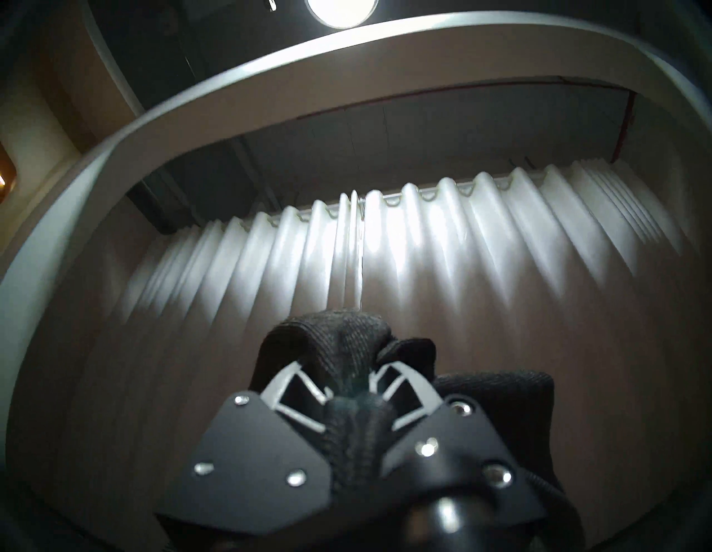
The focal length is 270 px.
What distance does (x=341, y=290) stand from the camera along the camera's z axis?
1.316 m

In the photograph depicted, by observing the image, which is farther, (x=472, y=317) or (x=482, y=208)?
(x=482, y=208)

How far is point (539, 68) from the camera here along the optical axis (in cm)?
84.1

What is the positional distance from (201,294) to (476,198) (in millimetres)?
1737

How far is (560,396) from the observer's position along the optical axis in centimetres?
82.5

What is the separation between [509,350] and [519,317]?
0.165 meters

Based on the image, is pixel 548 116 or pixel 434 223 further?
pixel 548 116

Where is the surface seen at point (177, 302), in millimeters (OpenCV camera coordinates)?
(-1034, 166, 1528)

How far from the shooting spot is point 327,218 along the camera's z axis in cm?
177.7

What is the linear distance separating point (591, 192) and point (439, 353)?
4.296 feet

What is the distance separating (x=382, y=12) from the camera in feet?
7.639

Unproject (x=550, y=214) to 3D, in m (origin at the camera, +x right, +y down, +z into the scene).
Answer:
(1.024, -0.309, 1.284)

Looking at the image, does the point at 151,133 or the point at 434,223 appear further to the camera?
the point at 434,223

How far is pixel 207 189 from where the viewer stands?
3178mm

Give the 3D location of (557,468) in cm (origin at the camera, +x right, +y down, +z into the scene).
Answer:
(65.3, 61.7, 69.4)

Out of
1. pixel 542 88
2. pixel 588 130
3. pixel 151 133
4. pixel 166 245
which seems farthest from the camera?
pixel 588 130

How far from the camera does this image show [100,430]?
1.094 meters

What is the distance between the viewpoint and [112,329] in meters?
1.550

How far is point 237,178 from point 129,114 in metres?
2.639

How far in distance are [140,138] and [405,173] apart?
3.881m

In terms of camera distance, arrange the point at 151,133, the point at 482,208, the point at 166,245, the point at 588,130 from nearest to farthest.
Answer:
the point at 151,133 < the point at 482,208 < the point at 166,245 < the point at 588,130

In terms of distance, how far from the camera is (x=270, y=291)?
142.5 cm

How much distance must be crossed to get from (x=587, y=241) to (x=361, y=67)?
4.236 ft
